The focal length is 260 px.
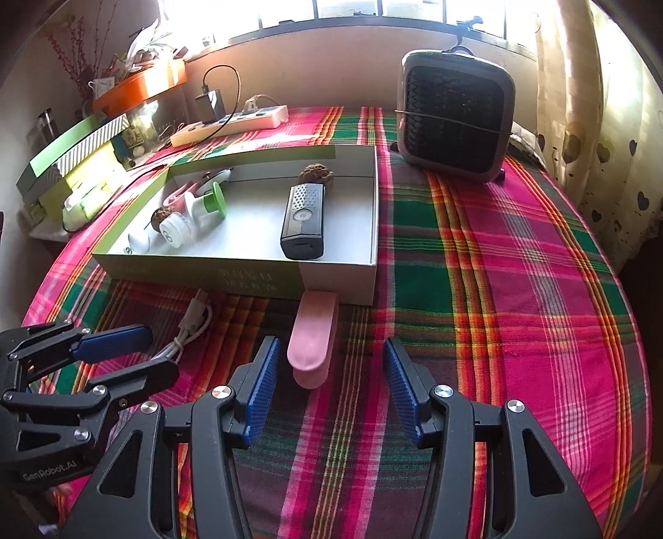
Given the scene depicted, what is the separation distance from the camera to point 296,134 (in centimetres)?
33.7

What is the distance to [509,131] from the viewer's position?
0.533 ft

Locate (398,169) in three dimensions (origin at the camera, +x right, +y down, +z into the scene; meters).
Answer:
(0.072, -0.115, 0.245)

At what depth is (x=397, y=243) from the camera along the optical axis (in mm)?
175

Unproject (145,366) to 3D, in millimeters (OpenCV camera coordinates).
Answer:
(-91, 44, 96)

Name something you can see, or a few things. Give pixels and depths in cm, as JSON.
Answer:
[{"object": "plaid-covered worktop", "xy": [497, 290], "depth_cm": 14.3}, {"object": "pink clip", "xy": [311, 340], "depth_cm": 11.0}]

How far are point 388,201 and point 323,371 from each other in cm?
15.6

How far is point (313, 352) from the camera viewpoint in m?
0.11

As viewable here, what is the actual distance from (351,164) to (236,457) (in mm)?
240

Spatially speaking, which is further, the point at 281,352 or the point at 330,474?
the point at 281,352

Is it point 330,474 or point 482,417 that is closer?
point 482,417

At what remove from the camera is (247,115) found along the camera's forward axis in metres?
0.39

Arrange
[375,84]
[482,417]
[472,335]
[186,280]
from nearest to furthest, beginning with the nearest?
[482,417]
[472,335]
[186,280]
[375,84]

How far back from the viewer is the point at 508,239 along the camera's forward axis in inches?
6.74

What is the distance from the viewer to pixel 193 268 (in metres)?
0.14

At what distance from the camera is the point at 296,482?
8.8 centimetres

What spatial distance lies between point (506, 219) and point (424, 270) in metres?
0.12

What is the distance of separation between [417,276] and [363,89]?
506 mm
